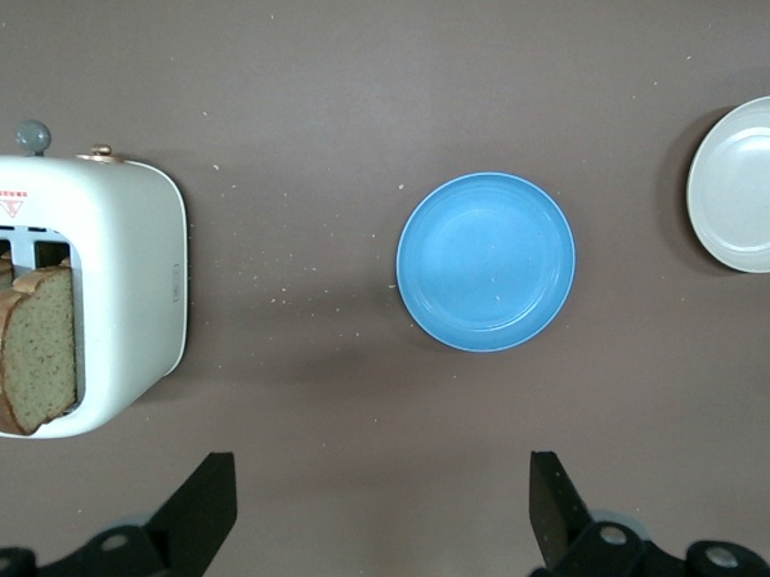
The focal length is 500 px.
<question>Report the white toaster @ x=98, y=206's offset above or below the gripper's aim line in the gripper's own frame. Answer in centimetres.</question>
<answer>You'd move 9.4 centimetres up.</answer>
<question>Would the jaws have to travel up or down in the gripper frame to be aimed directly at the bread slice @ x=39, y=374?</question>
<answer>Move the gripper down.</answer>
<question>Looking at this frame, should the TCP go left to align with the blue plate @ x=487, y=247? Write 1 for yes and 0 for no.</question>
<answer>0</answer>
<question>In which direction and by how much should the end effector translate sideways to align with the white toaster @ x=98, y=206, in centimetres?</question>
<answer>22.9 centimetres left or so.</answer>
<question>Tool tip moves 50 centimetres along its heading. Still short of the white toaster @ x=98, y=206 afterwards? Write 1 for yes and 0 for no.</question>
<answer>0</answer>
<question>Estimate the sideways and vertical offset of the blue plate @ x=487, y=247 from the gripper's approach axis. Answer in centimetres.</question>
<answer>Shift 8.9 centimetres right and 5.6 centimetres up.</answer>
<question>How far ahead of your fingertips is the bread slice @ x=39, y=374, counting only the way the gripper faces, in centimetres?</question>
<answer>About 18.1 centimetres.</answer>
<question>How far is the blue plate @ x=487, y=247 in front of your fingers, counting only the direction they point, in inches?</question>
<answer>Approximately 15.8 inches.</answer>
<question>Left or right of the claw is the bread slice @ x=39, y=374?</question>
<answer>It's left for the bread slice @ x=39, y=374.</answer>
